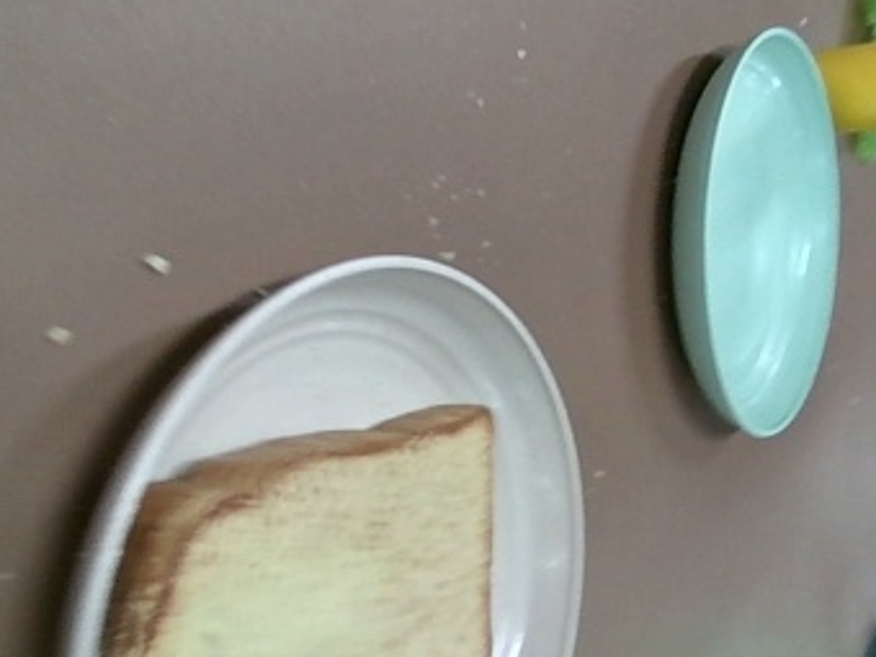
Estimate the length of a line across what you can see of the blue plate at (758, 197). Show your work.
Real span ≈ 19.0 cm
Edge pixels: (756, 39), (756, 434)
Span in the image = 434 - 39 = 395 px
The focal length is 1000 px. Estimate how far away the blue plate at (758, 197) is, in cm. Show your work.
Depth = focal length · real span / span in the image = 1000 · 19.0 / 395 = 48.1 cm
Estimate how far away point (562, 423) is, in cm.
32.9
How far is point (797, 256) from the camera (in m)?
0.563
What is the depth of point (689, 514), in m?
0.505
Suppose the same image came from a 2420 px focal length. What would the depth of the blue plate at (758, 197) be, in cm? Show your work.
Depth = focal length · real span / span in the image = 2420 · 19.0 / 395 = 116.4 cm
